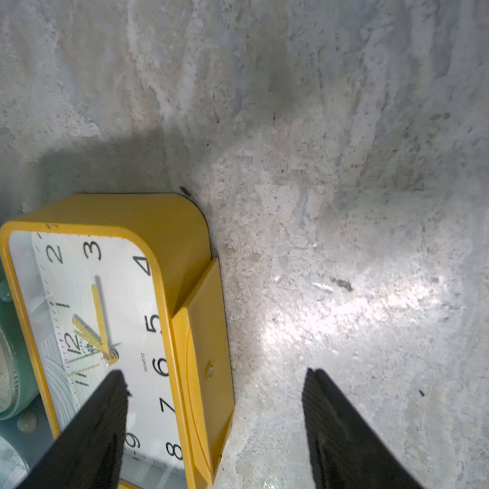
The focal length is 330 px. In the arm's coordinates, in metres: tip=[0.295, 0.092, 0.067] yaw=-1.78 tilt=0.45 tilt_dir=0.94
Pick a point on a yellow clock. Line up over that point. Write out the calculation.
Yellow clock: pixel (112, 272)
Where the gripper would land: (269, 279)
Error right in the image: about -0.064 m
Error up in the image: about 0.005 m
Image right, in the arm's axes = (cos(yaw), sin(yaw)) = (cos(-1.78), sin(-1.78)) = (-0.208, -0.978)
Image up, in the arm's axes = (-sin(yaw), cos(yaw)) = (0.978, -0.208)
Move = error right * image right + error up * image up = -0.064 * (-0.208, -0.978) + 0.005 * (0.978, -0.208) = (0.018, 0.062) m
New position = tip + move = (0.295, 0.092) + (0.018, 0.062) = (0.313, 0.154) m
Length of the move = sqrt(0.018^2 + 0.062^2) = 0.065 m
Lined up before moving (within 0.02 m)? 0.065 >= 0.02, so no
